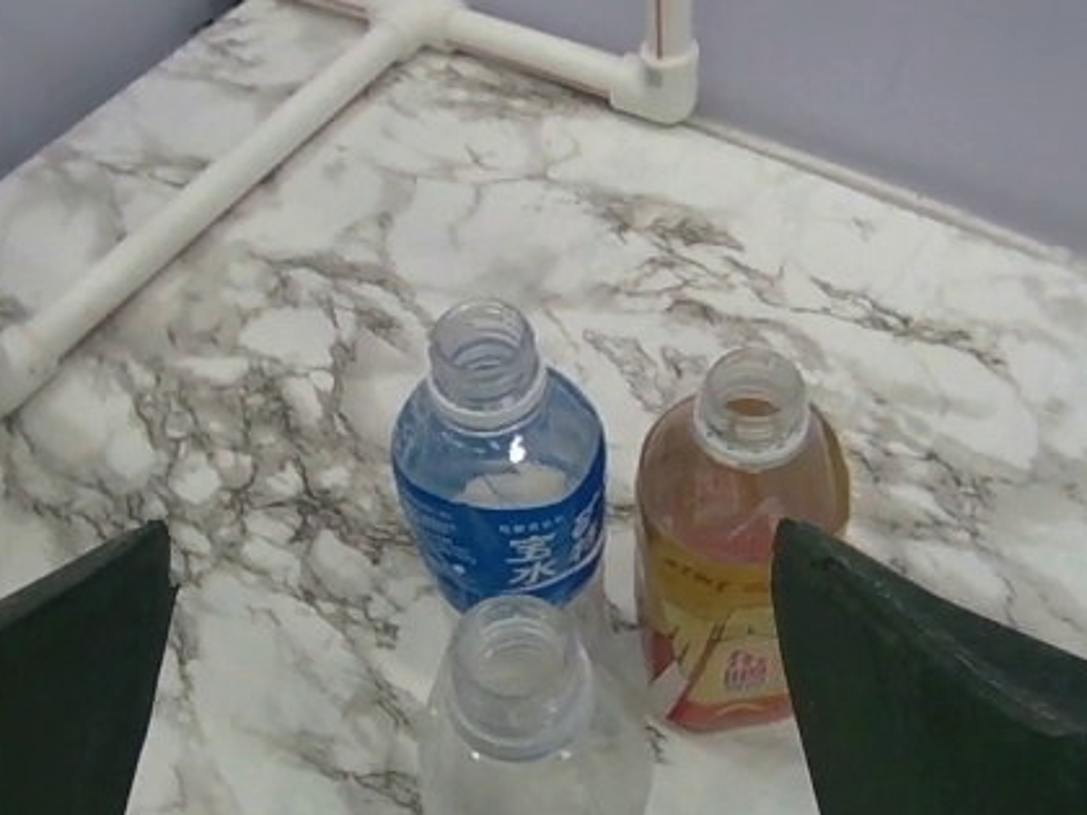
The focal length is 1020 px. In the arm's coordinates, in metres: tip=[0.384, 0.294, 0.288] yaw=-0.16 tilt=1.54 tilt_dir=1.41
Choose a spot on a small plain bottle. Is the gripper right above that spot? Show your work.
Small plain bottle: pixel (537, 761)
Going straight down, the gripper lands at: (521, 748)
Gap right in the picture ~ 0.003 m
Gap up in the picture ~ -0.001 m
Picture right, in the arm's axes = (cos(yaw), sin(yaw)) = (cos(-0.16), sin(-0.16)) = (0.987, -0.159)
Picture up, in the arm's axes = (-sin(yaw), cos(yaw)) = (0.159, 0.987)
Move = gap right * picture right + gap up * picture up = 0.003 * (0.987, -0.159) + (-0.001) * (0.159, 0.987) = (0.003, -0.001) m
Target = tip + move = (0.384, 0.294) + (0.003, -0.001) = (0.387, 0.293) m
Length of the move = sqrt(0.003**2 + (-0.001)**2) = 0.003 m
Lined up (within 0.02 m)? 0.003 < 0.02, so yes
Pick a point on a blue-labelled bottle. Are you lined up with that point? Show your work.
Blue-labelled bottle: pixel (495, 448)
Going straight down, the gripper lands at: (521, 748)
Gap right in the picture ~ -0.007 m
Gap up in the picture ~ 0.085 m
Picture right, in the arm's axes = (cos(yaw), sin(yaw)) = (cos(-0.16), sin(-0.16)) = (0.987, -0.159)
Picture up, in the arm's axes = (-sin(yaw), cos(yaw)) = (0.159, 0.987)
Move = gap right * picture right + gap up * picture up = -0.007 * (0.987, -0.159) + 0.085 * (0.159, 0.987) = (0.007, 0.085) m
Target = tip + move = (0.384, 0.294) + (0.007, 0.085) = (0.391, 0.379) m
Length of the move = sqrt(0.007**2 + 0.085**2) = 0.085 m
Lined up (within 0.02 m)? 0.085 >= 0.02, so no
